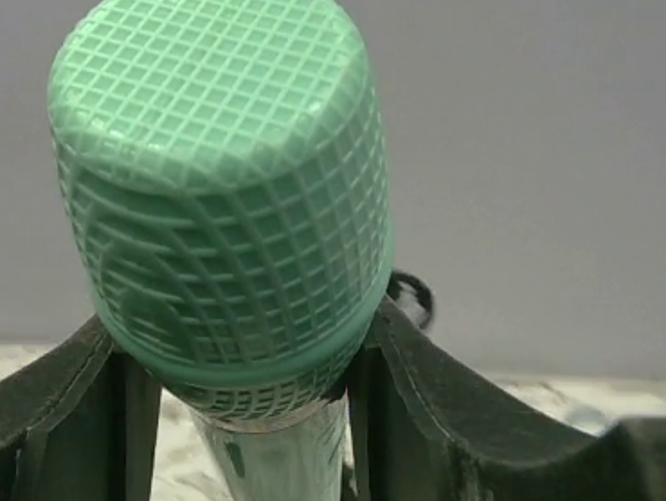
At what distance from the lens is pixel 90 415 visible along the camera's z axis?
0.090m

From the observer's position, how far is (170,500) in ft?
2.173

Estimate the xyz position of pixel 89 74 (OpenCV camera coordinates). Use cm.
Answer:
(-2.6, -1.9, 7.4)

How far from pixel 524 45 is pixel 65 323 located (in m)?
0.609

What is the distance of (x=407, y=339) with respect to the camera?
0.110 meters

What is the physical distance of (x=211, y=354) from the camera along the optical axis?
0.297ft

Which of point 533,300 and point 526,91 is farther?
point 533,300

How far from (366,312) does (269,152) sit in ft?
0.129

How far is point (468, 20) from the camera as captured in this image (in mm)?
577

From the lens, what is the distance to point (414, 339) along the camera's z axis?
11.0 cm

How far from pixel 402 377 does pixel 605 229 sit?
0.619 metres

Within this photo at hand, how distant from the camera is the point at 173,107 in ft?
0.235

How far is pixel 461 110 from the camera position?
621 mm

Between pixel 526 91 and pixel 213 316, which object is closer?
pixel 213 316

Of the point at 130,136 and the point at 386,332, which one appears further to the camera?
the point at 386,332

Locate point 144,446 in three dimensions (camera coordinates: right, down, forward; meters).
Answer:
(-0.033, 0.034, 0.124)

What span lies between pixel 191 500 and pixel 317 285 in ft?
2.068

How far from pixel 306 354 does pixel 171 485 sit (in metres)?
0.635

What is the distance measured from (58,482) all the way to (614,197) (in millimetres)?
637

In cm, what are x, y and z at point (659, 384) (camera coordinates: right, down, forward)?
(32.8, 13.4, 74.0)

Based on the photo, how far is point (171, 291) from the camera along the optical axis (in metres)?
0.081

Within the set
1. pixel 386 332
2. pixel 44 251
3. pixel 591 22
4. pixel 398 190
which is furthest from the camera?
pixel 44 251

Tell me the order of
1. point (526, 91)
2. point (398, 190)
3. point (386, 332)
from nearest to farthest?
point (386, 332) → point (526, 91) → point (398, 190)
